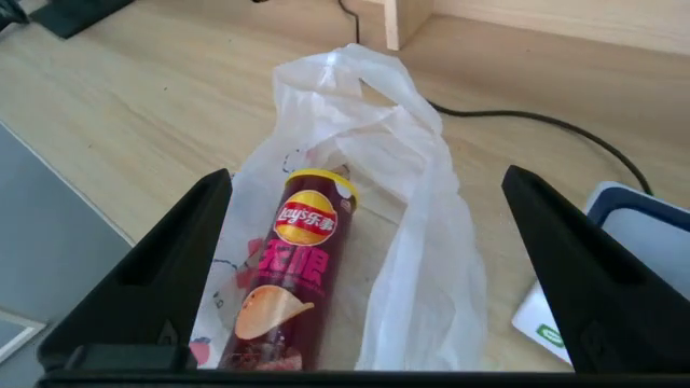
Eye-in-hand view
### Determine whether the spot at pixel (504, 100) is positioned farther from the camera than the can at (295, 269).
yes

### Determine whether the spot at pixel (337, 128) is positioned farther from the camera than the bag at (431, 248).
yes

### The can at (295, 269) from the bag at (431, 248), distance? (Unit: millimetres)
94 millimetres

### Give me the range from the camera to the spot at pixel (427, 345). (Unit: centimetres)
20.4 centimetres

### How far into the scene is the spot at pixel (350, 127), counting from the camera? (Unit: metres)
0.353 metres

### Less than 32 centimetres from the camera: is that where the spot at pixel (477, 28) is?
no

